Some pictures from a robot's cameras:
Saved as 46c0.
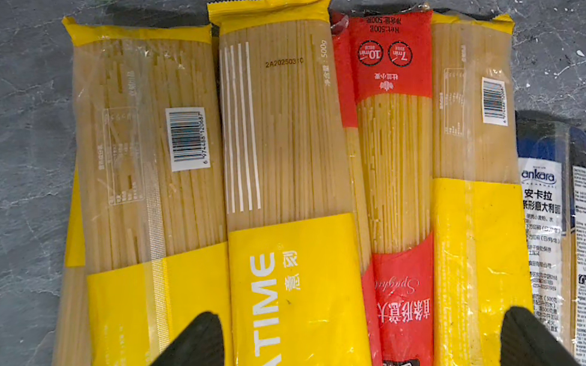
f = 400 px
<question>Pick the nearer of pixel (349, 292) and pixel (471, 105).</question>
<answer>Pixel (349, 292).</answer>
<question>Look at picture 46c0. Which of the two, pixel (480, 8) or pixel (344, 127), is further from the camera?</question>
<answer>Pixel (480, 8).</answer>
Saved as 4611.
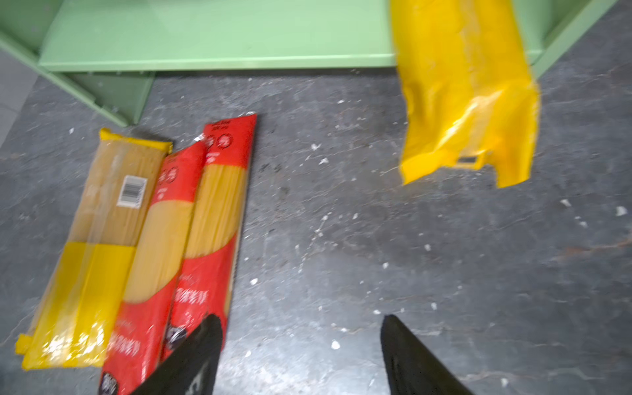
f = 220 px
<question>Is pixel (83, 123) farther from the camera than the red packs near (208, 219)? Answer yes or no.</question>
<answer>Yes.</answer>
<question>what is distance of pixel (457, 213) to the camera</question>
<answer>Approx. 25.4 centimetres.</answer>
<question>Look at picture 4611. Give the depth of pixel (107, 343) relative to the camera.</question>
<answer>Approx. 25.2 centimetres.</answer>
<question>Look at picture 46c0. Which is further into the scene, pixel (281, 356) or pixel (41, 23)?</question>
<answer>Pixel (41, 23).</answer>
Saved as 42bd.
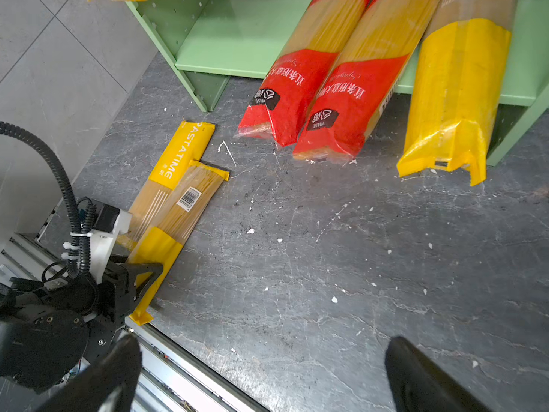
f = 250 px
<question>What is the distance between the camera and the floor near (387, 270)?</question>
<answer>Approx. 34.4 centimetres.</answer>
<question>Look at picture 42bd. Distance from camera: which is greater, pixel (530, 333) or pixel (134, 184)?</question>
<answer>Pixel (134, 184).</answer>
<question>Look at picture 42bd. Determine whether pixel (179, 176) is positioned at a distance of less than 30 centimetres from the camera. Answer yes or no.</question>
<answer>No.</answer>
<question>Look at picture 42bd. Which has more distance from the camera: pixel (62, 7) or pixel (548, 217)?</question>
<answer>Pixel (62, 7).</answer>
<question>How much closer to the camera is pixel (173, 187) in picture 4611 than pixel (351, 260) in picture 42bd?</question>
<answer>9.0 centimetres.</answer>
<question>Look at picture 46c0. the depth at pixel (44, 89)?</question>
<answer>Approx. 31.6 centimetres.</answer>
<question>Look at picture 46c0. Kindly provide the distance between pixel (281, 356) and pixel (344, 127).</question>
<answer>Approx. 14.1 centimetres.</answer>
